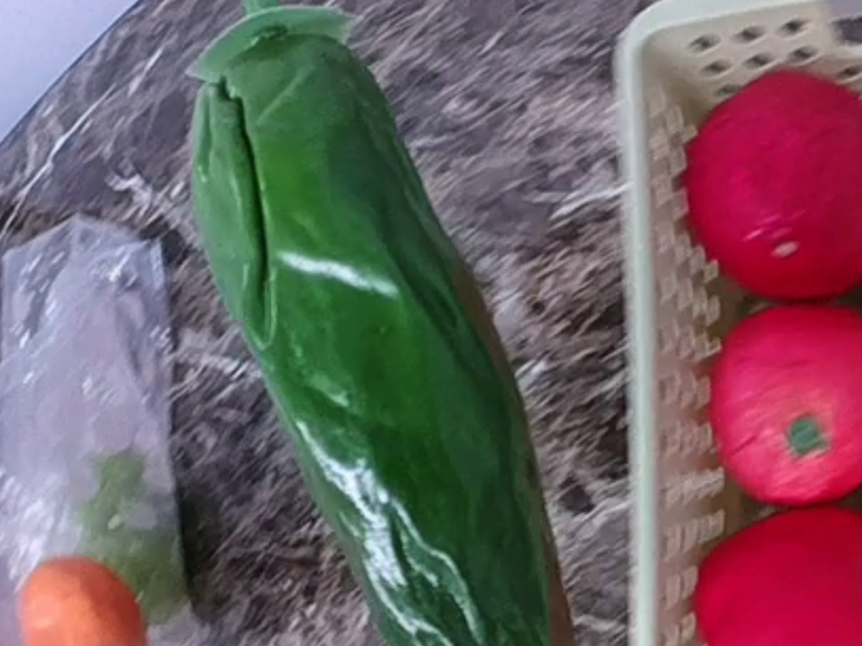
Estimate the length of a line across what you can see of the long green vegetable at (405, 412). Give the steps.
Real size ≈ 2.3 cm
Opposite edges: (299, 456), (508, 370)
Apparent size = √((508 - 299)² + (456 - 370)²) = 226 px
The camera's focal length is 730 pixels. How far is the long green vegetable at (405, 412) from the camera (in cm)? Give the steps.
Depth = focal length × real size / apparent size = 730 × 2.3 / 226 = 7.4 cm
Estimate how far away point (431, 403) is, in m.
0.070
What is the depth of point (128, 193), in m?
0.483
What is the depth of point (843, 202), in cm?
18.4
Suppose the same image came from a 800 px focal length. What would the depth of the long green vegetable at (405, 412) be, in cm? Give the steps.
Depth = focal length × real size / apparent size = 800 × 2.3 / 226 = 8.1 cm
